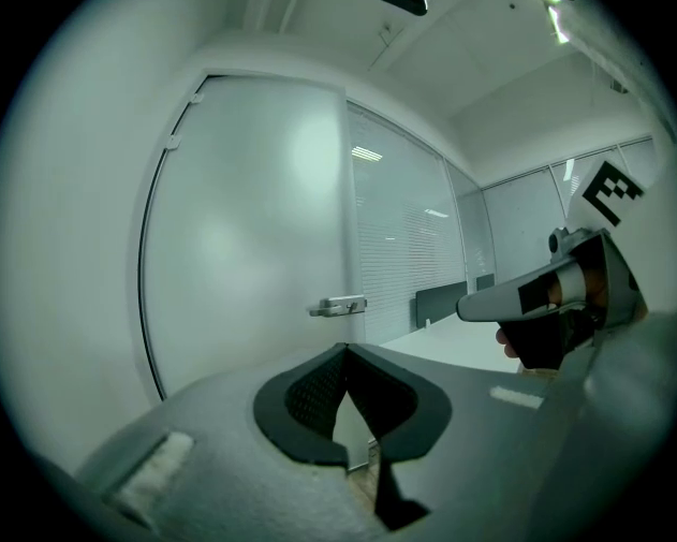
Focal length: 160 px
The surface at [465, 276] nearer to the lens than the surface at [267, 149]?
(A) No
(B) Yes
A
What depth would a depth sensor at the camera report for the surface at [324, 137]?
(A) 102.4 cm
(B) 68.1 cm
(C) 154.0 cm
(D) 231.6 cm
B
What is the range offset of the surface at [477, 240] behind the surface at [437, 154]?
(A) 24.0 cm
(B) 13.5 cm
A
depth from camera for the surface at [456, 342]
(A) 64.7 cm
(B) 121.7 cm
A
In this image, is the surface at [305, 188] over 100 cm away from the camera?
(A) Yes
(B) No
B
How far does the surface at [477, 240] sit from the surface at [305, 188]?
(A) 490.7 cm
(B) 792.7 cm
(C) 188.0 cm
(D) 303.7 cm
C
